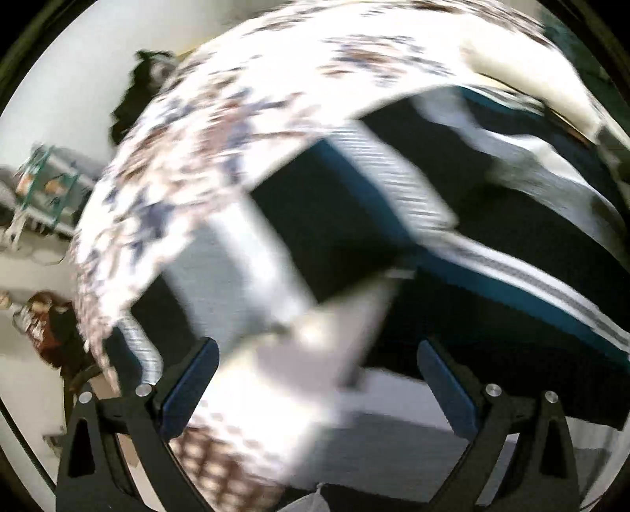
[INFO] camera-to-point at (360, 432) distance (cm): 14.3
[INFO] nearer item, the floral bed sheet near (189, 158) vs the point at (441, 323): point at (441, 323)
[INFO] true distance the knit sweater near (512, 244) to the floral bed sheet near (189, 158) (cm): 36.8
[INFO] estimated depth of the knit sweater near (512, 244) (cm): 15.1
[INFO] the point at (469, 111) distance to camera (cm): 18.7
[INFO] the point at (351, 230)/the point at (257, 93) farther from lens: point at (257, 93)
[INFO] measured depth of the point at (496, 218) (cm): 15.9
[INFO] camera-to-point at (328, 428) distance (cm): 14.8
